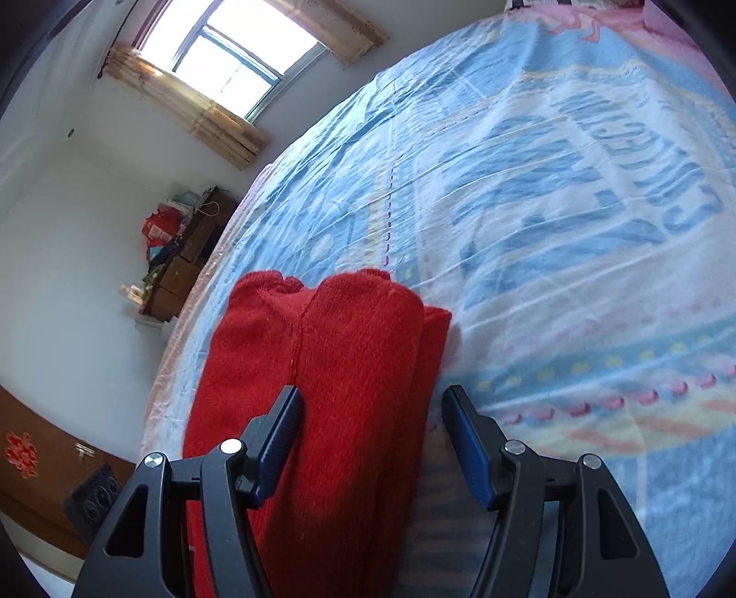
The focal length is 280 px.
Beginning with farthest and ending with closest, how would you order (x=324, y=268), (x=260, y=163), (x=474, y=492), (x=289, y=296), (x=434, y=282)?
1. (x=260, y=163)
2. (x=324, y=268)
3. (x=289, y=296)
4. (x=434, y=282)
5. (x=474, y=492)

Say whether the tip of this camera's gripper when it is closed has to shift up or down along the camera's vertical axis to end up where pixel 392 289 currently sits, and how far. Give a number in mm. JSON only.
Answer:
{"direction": "up", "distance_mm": 48}

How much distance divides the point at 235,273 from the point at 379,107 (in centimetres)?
41.2

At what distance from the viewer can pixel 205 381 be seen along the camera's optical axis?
188mm

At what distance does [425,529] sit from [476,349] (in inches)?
3.13

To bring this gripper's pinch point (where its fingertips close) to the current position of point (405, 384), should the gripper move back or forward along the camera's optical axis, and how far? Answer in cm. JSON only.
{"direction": "back", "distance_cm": 2.3}

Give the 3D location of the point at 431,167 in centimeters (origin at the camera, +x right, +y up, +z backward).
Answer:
(4.9, 11.8, -19.7)

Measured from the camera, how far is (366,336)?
113mm

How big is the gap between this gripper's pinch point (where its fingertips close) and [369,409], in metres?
0.031

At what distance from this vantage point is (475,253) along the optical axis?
134 millimetres

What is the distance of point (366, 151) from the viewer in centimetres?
31.4

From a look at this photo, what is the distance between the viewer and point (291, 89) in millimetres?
1406

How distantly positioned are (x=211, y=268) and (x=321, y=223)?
1.875 feet

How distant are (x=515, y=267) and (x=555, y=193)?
1.97 inches

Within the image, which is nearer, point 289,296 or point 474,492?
point 474,492

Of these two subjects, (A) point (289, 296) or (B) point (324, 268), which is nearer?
(A) point (289, 296)

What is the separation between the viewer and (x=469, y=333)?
0.392ft

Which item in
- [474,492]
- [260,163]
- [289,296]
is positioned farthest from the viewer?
[260,163]

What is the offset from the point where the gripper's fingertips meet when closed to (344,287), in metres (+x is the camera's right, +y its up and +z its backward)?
(-0.013, 0.051, -0.004)

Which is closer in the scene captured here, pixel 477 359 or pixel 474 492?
pixel 474 492

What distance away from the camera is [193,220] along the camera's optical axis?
182.2 centimetres

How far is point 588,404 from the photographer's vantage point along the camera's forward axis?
2.82 inches

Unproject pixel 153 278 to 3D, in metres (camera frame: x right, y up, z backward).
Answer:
(-1.462, 0.264, -1.490)

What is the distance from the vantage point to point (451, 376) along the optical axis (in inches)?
4.63

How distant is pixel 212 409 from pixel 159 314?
2202 mm

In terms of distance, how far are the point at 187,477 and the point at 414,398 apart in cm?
9.1

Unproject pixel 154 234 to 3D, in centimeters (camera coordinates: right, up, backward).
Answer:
(-184.1, 70.9, -183.2)
